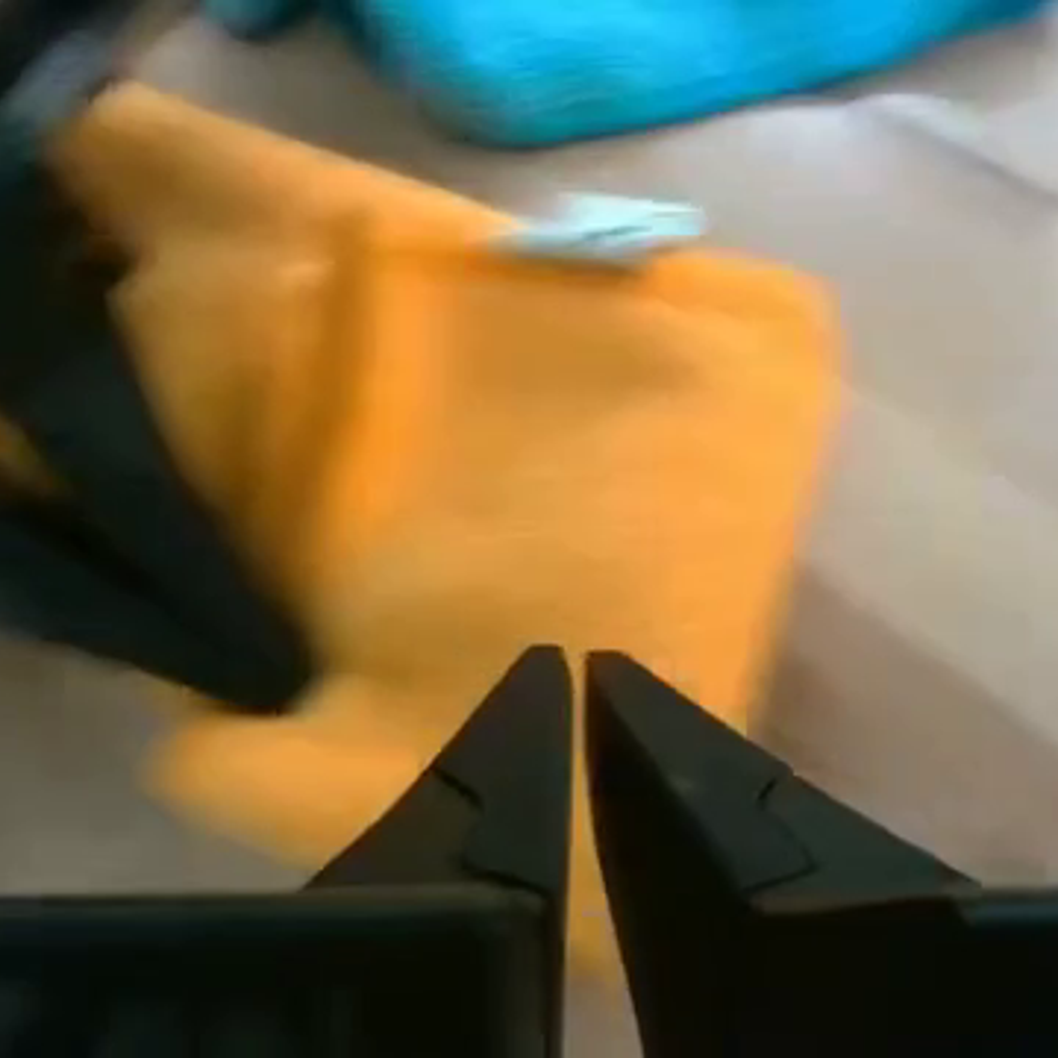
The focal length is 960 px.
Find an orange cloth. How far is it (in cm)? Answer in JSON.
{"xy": [495, 439], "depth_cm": 14.7}
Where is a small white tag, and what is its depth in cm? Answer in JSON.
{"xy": [612, 230], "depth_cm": 14.8}
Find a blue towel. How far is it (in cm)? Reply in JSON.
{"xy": [533, 72], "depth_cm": 19.1}
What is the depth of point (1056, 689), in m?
0.140
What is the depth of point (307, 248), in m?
0.154
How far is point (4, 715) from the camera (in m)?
0.160
